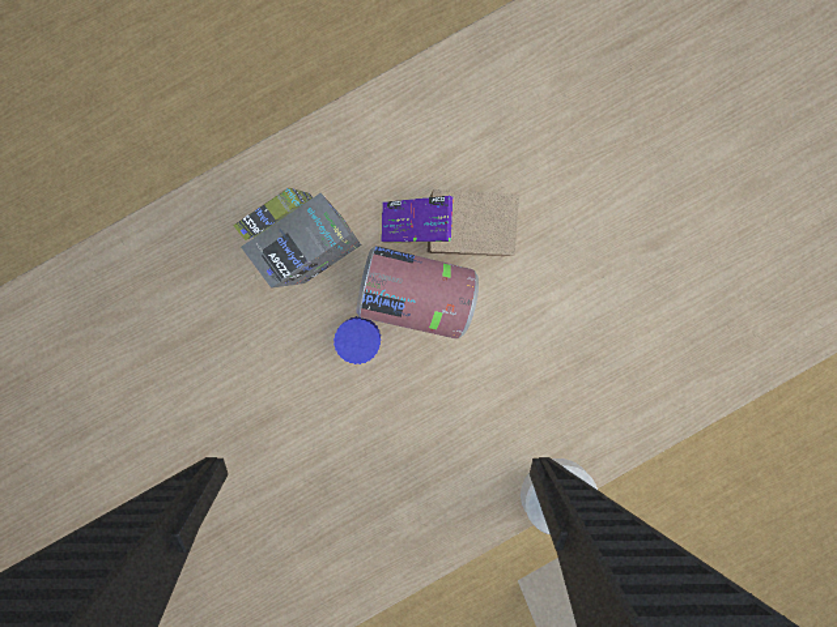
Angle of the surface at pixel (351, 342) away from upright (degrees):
90
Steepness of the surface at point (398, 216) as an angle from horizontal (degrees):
39
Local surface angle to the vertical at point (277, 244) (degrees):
90
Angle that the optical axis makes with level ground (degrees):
82
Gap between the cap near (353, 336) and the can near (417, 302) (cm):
0.7
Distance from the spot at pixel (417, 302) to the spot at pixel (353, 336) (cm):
9.2
